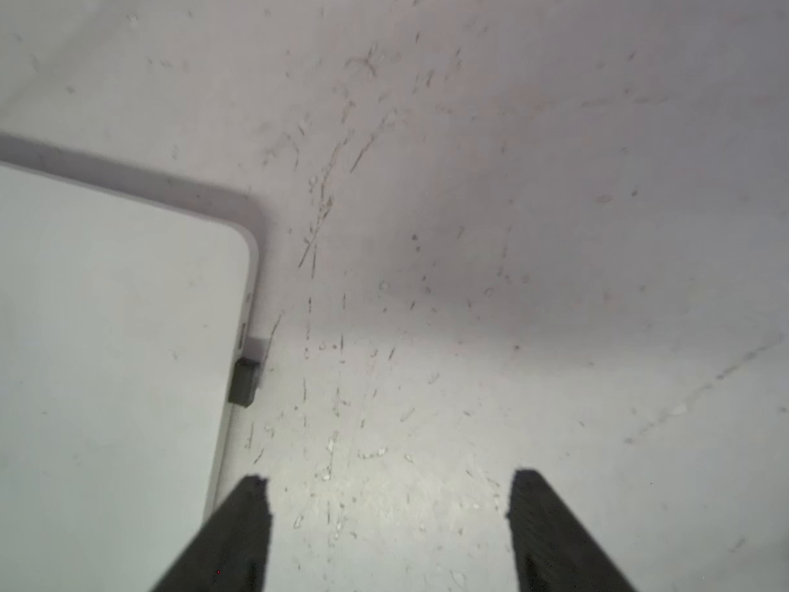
Q: To line the gripper up with the closed laptop @ (6,341) along the image's horizontal axis, should it move left or right?
A: left
Q: The closed laptop @ (6,341) is where the wireless mouse receiver @ (244,382) has to end up. Which way does it move, left or right?
A: left
